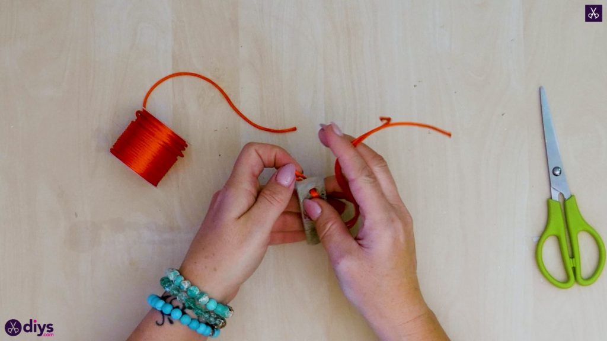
camera range to the point at (x=112, y=17) - 32.3 inches
the scissors seen at (x=568, y=214) depth (from camera) - 31.1 inches
the scissors seen at (x=568, y=214) to the turquoise beaded bracelet seen at (x=181, y=316) straight line - 15.0 inches
estimated depth of the turquoise beaded bracelet seen at (x=181, y=316) - 27.9 inches
